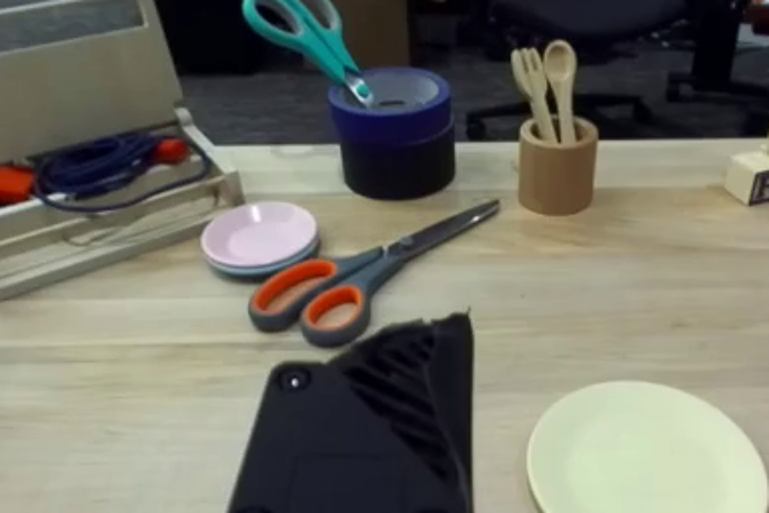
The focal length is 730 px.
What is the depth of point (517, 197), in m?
0.583
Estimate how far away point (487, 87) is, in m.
2.960
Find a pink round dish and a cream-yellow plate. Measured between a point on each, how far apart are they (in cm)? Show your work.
Pink round dish: pixel (259, 233), depth ≈ 52.7 cm
Cream-yellow plate: pixel (645, 463), depth ≈ 36.3 cm
Offset in the image plane ≈ 27.1 cm
Depth offset = 52.7 - 36.3 = 16.4 cm
Distance = sqrt(offset in the image plane^2 + depth offset^2) = sqrt(27.1^2 + 16.4^2) = 31.7 cm
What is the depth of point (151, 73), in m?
0.572
